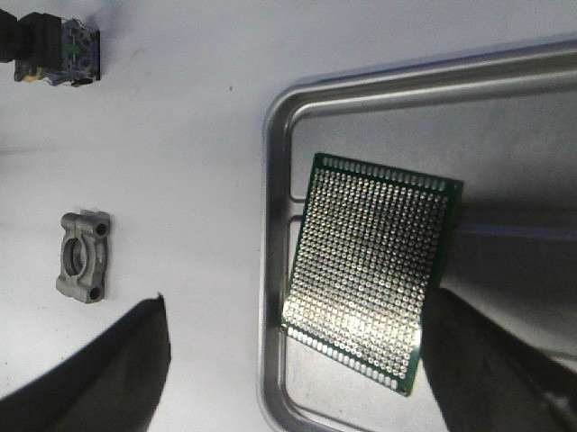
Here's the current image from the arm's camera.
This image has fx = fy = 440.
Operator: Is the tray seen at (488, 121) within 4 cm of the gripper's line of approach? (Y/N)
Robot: N.
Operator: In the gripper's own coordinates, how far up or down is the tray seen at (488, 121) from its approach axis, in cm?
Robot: 4.5 cm up.
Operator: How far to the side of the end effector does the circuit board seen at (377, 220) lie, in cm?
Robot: 3.1 cm to the right.
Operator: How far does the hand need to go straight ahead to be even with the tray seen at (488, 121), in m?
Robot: 0.051 m.
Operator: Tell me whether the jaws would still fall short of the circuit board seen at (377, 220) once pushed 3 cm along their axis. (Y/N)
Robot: Y.
